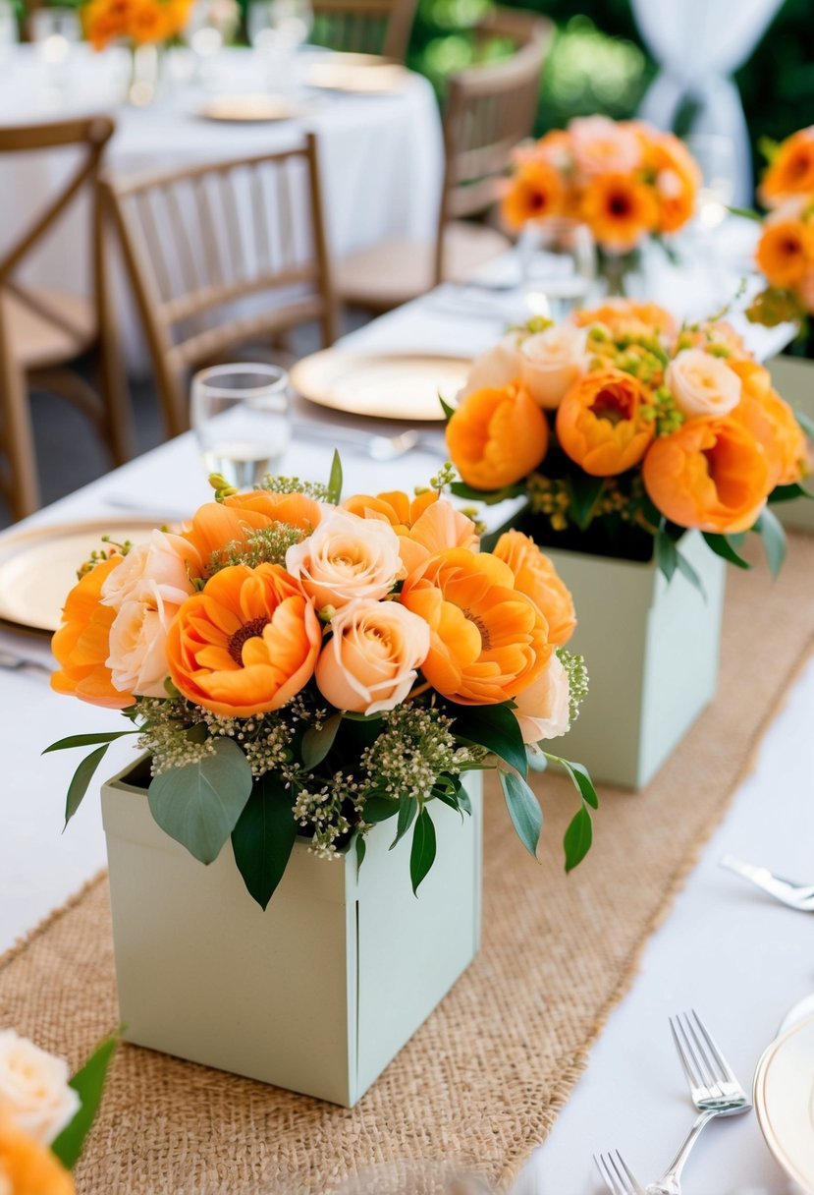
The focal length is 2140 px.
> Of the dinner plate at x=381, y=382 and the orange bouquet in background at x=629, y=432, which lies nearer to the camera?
orange bouquet in background
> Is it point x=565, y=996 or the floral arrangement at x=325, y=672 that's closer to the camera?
floral arrangement at x=325, y=672
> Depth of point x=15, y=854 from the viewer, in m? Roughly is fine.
1.4
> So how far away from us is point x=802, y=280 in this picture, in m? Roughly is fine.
1.9
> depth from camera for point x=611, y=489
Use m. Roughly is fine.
1.5
